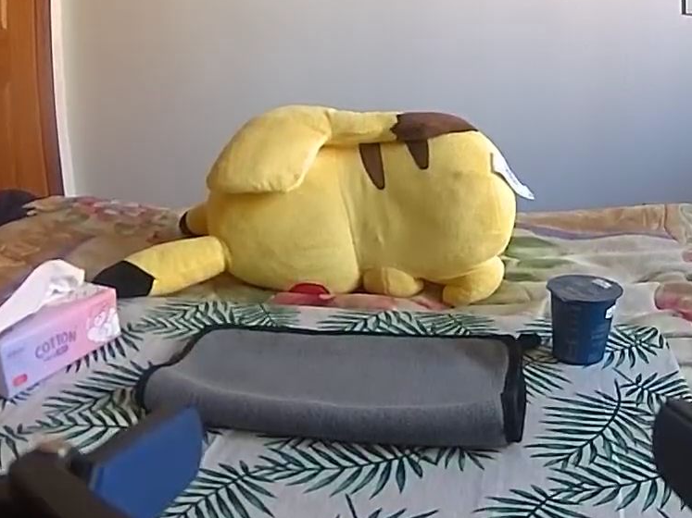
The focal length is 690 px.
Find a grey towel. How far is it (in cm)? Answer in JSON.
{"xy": [362, 388], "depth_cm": 52.4}
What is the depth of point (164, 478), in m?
0.105
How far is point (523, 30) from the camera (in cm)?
169.7
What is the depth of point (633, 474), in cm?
43.4
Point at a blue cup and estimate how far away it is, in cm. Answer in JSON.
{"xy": [584, 301], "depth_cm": 57.7}
